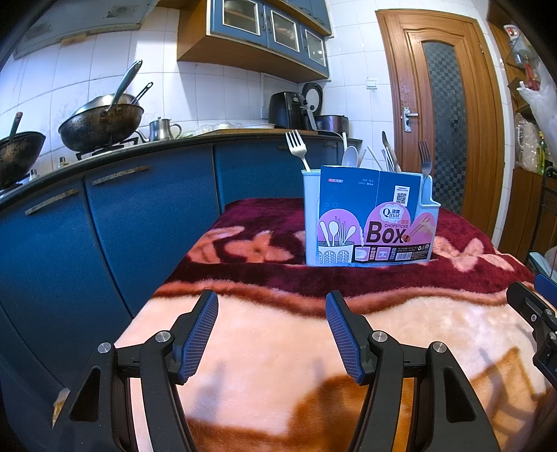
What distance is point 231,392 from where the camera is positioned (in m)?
0.117

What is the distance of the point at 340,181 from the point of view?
217 millimetres

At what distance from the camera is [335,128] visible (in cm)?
127.3

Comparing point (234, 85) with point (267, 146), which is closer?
point (267, 146)

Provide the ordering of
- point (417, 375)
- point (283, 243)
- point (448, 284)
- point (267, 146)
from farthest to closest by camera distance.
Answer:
point (267, 146) → point (283, 243) → point (448, 284) → point (417, 375)

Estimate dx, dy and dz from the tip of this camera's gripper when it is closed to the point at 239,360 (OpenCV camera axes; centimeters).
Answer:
(-2.6, 5.8, 1.2)

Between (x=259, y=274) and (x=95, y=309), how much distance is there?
49.9cm

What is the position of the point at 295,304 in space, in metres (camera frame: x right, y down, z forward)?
(0.020, 0.063, 0.196)

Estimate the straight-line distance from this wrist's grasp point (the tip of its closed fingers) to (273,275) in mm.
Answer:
114

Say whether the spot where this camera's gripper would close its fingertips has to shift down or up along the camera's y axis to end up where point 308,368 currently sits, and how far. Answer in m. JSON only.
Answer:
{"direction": "down", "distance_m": 0.060}

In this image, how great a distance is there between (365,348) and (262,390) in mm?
89

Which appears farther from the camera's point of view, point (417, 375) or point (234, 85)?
point (234, 85)

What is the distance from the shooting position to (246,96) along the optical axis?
3.835 ft

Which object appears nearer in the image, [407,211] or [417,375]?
[417,375]

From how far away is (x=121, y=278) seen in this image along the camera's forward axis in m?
0.452

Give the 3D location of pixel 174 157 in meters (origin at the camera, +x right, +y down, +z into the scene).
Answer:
(-0.261, -0.213, 0.498)

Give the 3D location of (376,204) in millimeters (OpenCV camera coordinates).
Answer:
(114, -37, 217)

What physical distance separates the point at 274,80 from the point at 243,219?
142.5 centimetres

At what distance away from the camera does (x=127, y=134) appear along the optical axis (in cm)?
53.7

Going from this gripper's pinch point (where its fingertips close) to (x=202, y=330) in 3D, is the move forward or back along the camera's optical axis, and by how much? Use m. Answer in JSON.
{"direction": "back", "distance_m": 0.040}

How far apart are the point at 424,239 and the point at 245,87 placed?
139.0 centimetres

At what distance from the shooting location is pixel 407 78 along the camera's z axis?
3.072 ft

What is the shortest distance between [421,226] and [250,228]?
0.273 meters

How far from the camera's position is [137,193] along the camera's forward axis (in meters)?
0.445

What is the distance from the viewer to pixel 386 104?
45.32 inches

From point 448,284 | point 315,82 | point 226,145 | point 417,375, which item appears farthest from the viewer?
point 315,82

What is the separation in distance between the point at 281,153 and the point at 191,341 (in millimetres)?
831
